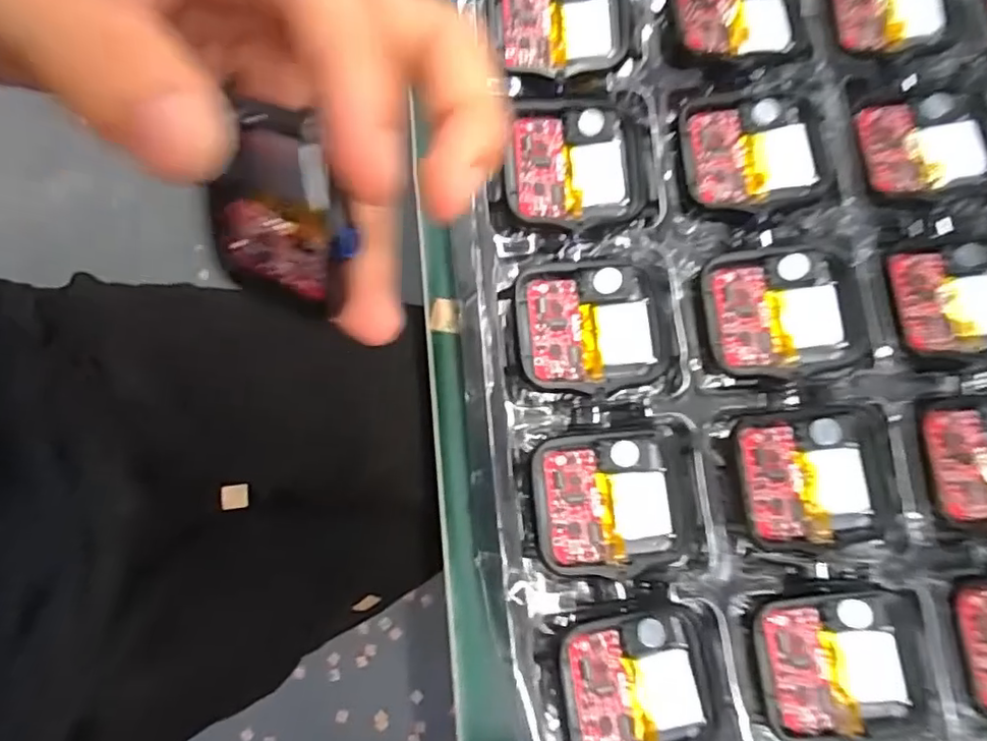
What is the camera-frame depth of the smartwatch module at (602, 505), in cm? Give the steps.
Edges: (533, 504), (692, 504)
True size parallel to the image plane ~ 4.4 cm
Apparent size = 692 - 533 = 159 px
Focal length ~ 620 px
Depth = focal length * true size / apparent size = 620 * 4.4 / 159 = 17.2 cm
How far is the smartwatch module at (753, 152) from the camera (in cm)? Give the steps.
Edges: (680, 154), (823, 155)
True size parallel to the image plane ~ 4.4 cm
Apparent size = sqrt((823 - 680)**2 + (155 - 154)**2) = 143 px
Depth = focal length * true size / apparent size = 620 * 4.4 / 143 = 19.1 cm
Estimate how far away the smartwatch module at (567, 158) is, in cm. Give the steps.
Edges: (502, 169), (648, 168)
True size parallel to the image plane ~ 4.3 cm
Apparent size = sqrt((648 - 502)**2 + (169 - 168)**2) = 146 px
Depth = focal length * true size / apparent size = 620 * 4.3 / 146 = 18.3 cm
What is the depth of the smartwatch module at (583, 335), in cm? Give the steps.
Edges: (515, 327), (671, 327)
True size parallel to the image plane ~ 4.4 cm
Apparent size = 671 - 515 = 156 px
Depth = focal length * true size / apparent size = 620 * 4.4 / 156 = 17.5 cm
